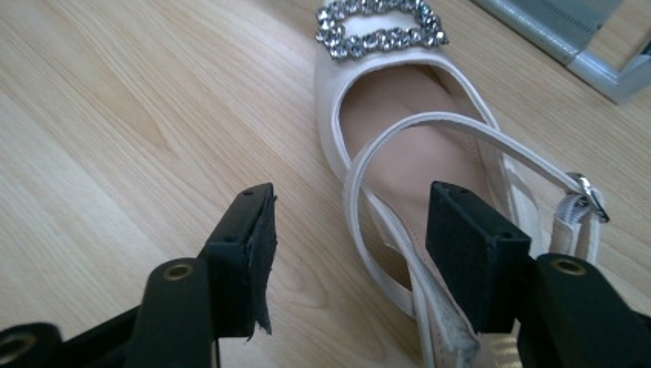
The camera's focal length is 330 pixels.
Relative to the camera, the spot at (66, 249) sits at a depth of 17.0 centimetres.
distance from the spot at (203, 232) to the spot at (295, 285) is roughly 5.5 centimetres
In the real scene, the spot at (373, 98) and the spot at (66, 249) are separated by 17.8 centimetres, point to point.
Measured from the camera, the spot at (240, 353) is 15.8 centimetres away.
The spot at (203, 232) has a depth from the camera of 17.1 centimetres.
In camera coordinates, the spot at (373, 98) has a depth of 18.1 centimetres.
